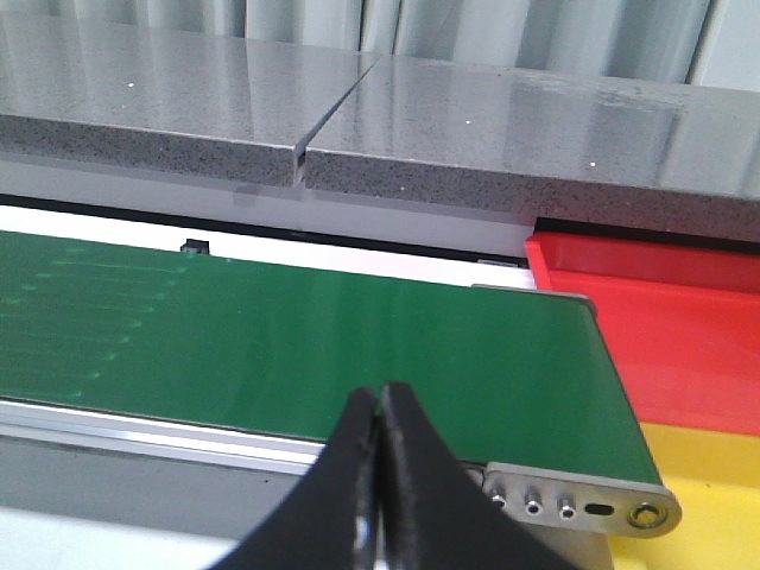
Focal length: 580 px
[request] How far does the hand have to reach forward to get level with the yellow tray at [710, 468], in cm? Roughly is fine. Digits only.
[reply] 17
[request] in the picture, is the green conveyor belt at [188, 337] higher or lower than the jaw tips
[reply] higher
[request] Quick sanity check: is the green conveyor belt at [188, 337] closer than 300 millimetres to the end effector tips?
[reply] yes
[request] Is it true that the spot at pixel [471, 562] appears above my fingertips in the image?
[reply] no
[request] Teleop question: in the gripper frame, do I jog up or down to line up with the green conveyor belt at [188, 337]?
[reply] down
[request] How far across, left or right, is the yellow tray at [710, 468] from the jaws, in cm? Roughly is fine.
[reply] right by 19
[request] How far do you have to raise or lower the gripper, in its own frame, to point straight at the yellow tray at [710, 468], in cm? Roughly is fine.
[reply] down by 15
